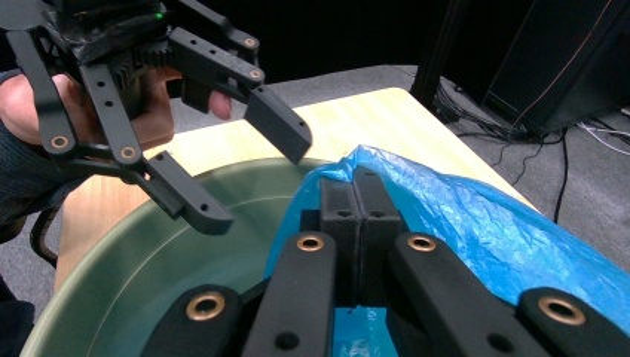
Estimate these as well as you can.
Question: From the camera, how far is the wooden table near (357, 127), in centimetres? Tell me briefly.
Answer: The wooden table near (357, 127) lies at roughly 57 cm from the camera.

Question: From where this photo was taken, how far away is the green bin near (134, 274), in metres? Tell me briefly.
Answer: The green bin near (134, 274) is at a depth of 0.18 m.

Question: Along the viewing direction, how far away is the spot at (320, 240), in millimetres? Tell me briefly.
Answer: The spot at (320, 240) sits 73 mm from the camera.

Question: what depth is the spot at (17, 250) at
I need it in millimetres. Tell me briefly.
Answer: The distance between the lens and the spot at (17, 250) is 1048 mm.

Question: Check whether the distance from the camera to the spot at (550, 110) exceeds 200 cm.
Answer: no

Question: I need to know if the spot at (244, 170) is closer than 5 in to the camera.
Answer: no

